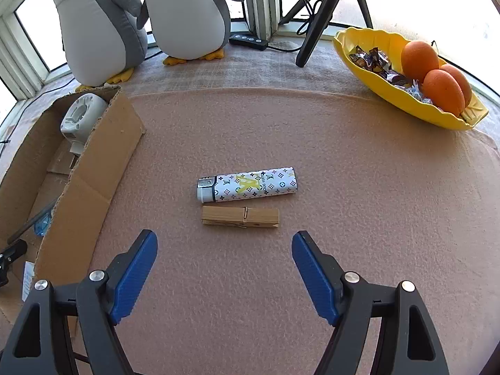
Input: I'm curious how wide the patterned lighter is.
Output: 2 cm
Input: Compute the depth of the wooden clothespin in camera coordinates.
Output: 15 cm
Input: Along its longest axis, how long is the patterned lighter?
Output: 8 cm
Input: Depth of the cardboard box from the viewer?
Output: 16 cm
